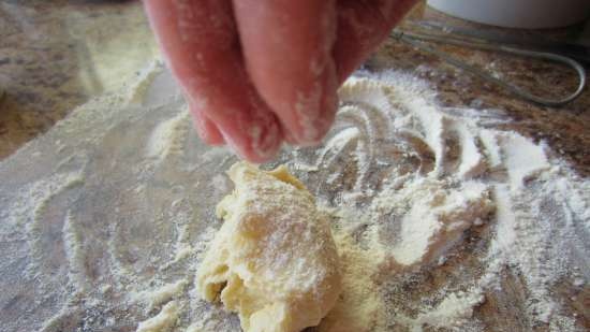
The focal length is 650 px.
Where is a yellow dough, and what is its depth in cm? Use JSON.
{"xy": [271, 255], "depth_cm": 32.8}
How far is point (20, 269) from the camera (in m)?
0.36
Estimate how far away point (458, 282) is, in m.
0.35
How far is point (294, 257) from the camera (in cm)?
32.5
